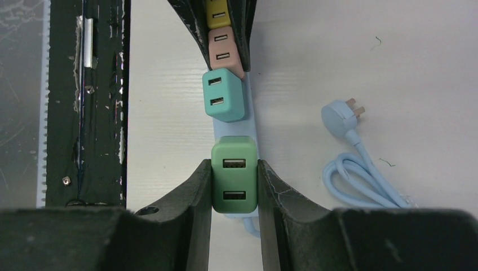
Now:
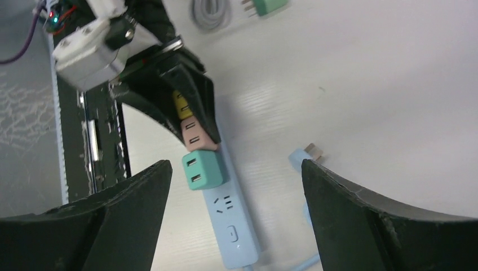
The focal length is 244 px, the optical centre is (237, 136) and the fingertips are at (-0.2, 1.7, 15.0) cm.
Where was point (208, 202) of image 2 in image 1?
[219, 135]
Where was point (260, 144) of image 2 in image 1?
[290, 88]
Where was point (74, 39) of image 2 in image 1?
out of view
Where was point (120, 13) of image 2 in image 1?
out of view
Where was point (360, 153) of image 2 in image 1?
[403, 122]
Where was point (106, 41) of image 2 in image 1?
out of view
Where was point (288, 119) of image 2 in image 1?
[330, 67]
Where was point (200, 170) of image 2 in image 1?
[225, 93]
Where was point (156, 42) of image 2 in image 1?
out of view
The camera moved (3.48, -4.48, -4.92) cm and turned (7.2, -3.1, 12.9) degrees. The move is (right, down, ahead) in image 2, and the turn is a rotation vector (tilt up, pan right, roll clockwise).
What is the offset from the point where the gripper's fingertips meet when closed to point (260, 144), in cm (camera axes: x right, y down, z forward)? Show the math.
In image 1: (290, 88)
Lens distortion: small
Corrected for the turn = (290, 88) rotated by (-7.2, 3.1, -12.9) degrees = (294, 107)
Shift in y = 107 - 144 = -37 px
Pixels from centre = 107 - 136 = -29 px
Depth = (focal length * move down - pixels from centre * move ahead) / shift = (244 * (-4.48) - (-29) * (-4.92)) / (-37) = (-1093.12 - 142.68) / (-37) = -1235.8 / (-37) = 33.4 cm
Right of the camera = (x - centre x) * depth / focal length = (260 - 237) * 33.4 / 244 = 3.1 cm
Down from the camera = (y - centre y) * depth / focal length = (144 - 136) * 33.4 / 244 = 1.1 cm
Offset = (right, down, depth) - fingertips = (3.1, 1.1, 33.4) - (-0.2, 1.7, 15.0) = (3.3, -0.6, 18.4) cm
Between the fingers? no
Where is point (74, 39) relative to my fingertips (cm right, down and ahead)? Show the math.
In image 1: out of view, so can't triangulate
Estimated depth: about 16.7 cm
Right of the camera: about -11.3 cm
Down from the camera: about -6.7 cm
Offset = (right, down, depth) - fingertips = (-11.3, -6.7, 16.7) - (-0.2, 1.7, 15.0) = (-11.1, -8.4, 1.7) cm
Between the fingers? no
